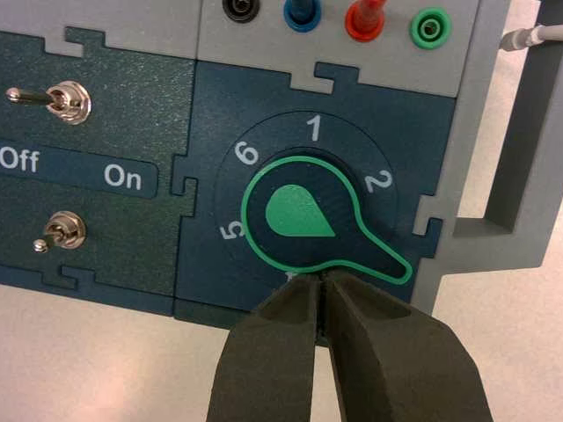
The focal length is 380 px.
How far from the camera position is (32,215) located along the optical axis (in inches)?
6.58

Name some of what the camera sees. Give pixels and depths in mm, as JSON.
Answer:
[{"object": "knob", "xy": [310, 221], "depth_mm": 130}]

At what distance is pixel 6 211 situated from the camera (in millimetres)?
168

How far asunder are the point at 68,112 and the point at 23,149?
30mm

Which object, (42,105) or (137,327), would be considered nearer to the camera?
(42,105)

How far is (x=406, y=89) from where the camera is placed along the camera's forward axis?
137 millimetres

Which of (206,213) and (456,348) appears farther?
(206,213)

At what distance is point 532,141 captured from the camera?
139 mm

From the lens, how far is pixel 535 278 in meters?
0.232

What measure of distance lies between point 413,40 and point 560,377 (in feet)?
0.819

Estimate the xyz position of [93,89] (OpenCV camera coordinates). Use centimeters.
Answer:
(-7.5, -4.9, 15.2)

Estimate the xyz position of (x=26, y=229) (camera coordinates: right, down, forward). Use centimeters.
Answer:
(-11.2, 0.8, 16.9)

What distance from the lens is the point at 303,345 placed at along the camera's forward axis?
7.7 cm

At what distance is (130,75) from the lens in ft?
0.490

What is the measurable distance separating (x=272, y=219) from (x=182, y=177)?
4.7 cm

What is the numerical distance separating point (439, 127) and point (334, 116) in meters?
0.040

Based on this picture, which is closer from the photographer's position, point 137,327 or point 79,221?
point 79,221

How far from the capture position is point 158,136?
0.153m
